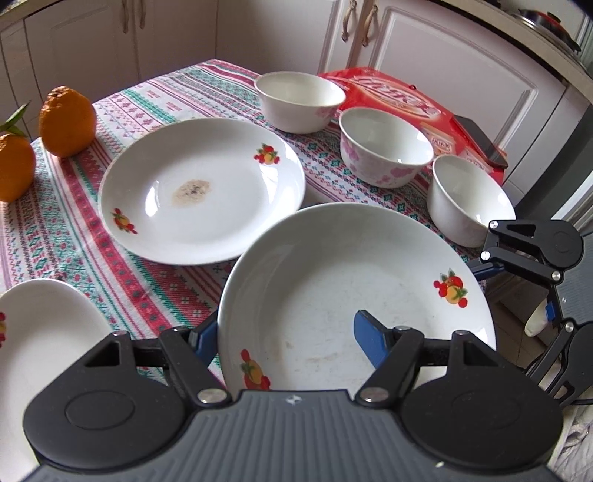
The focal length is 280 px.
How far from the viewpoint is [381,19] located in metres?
0.533

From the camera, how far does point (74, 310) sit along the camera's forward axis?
0.142 metres

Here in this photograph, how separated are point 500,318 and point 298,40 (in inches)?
48.52

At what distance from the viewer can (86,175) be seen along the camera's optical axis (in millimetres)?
236

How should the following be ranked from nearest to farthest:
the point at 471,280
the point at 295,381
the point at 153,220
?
the point at 295,381, the point at 471,280, the point at 153,220

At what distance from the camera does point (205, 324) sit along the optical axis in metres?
0.117

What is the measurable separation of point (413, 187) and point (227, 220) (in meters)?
0.213

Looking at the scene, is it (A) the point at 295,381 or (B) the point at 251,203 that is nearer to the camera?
(A) the point at 295,381

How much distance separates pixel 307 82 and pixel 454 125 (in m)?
0.361

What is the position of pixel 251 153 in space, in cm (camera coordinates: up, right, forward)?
(9.8, -4.3, 26.8)

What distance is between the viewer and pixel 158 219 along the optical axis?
218mm

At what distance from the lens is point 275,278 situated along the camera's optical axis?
159 mm

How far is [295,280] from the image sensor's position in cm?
16.8

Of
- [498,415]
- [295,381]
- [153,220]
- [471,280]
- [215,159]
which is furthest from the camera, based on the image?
[215,159]

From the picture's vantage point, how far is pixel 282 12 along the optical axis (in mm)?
664

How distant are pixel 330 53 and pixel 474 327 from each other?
2.794ft

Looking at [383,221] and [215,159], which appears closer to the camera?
[383,221]

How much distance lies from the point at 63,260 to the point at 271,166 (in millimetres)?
218

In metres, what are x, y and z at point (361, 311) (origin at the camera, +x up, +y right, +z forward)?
(-0.033, 0.036, 0.140)

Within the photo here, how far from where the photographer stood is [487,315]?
14.5 centimetres

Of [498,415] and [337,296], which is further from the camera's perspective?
[337,296]

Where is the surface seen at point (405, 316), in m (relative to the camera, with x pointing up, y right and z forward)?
(-0.045, 0.075, 0.172)

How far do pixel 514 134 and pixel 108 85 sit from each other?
4.197ft
